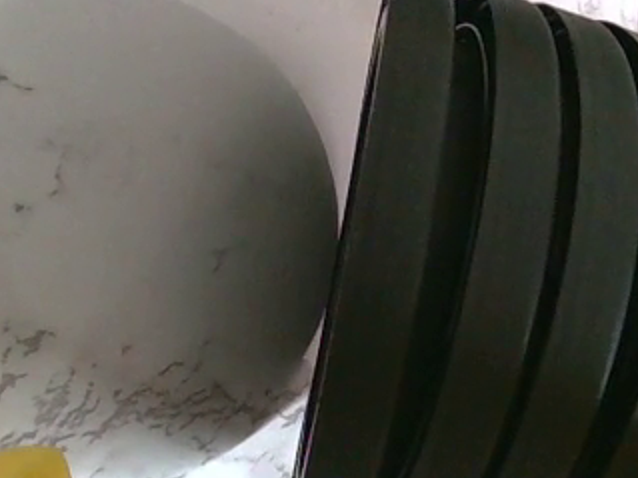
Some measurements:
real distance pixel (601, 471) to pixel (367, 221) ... 4.1cm
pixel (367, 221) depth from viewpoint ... 8.5cm
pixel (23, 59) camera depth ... 9.8cm
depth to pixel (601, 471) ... 9.0cm
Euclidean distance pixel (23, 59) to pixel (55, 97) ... 0.7cm
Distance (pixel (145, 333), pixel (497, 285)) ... 6.0cm
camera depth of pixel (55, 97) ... 10.3cm
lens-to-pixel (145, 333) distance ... 12.2cm
